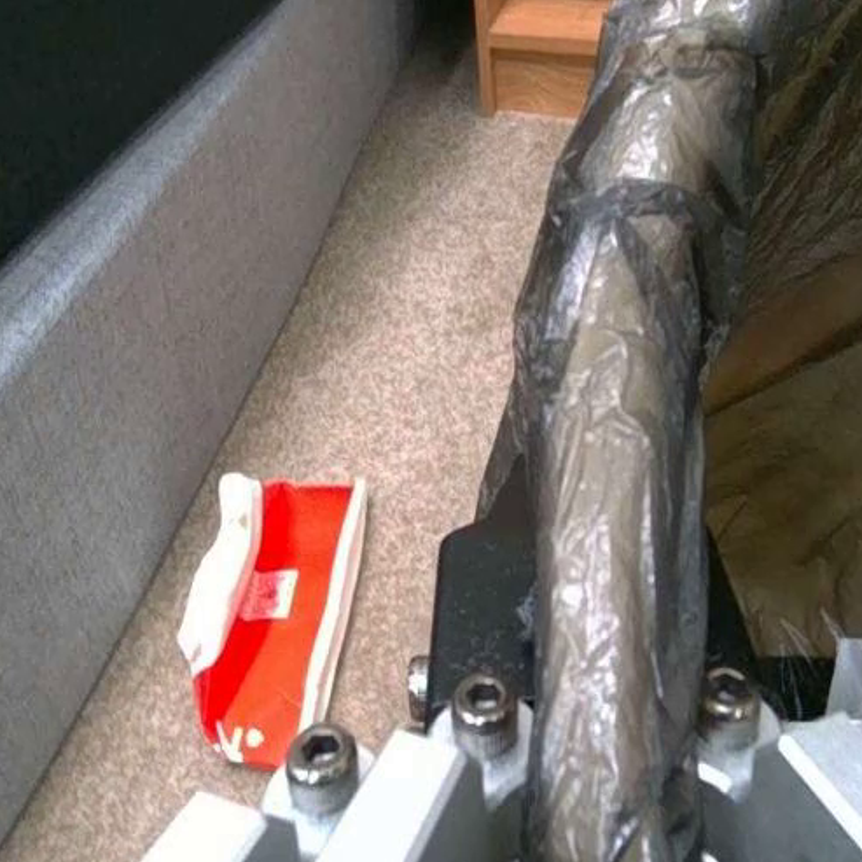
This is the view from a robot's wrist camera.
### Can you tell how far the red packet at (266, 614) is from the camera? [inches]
around 21 in

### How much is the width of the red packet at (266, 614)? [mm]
around 99 mm

